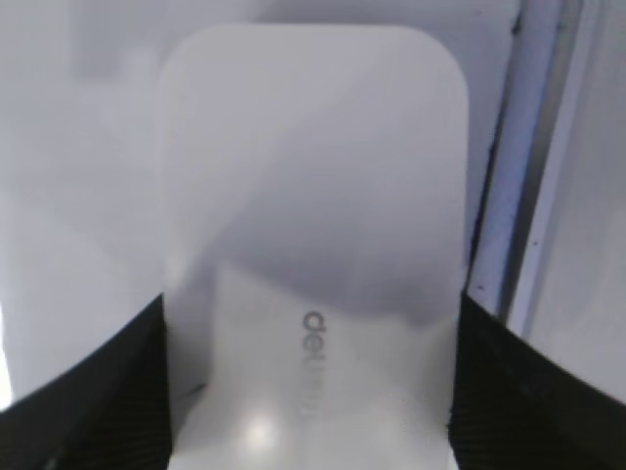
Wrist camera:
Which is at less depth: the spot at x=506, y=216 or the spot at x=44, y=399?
The spot at x=44, y=399.
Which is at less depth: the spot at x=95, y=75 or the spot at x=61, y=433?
The spot at x=61, y=433.
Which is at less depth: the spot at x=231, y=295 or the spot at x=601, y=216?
The spot at x=231, y=295.
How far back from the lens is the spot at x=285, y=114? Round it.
4 in.
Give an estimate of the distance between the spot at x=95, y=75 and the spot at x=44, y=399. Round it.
3 in.
